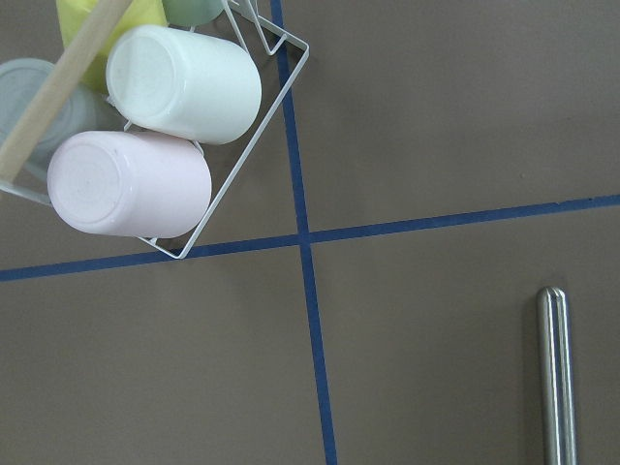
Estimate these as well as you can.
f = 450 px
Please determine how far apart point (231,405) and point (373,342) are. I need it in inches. 5.4
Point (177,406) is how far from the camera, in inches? 15.5
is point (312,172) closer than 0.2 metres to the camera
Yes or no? no
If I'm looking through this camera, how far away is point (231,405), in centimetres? 39.4
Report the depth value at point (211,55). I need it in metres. 0.279
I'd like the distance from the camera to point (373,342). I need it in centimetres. 39.9
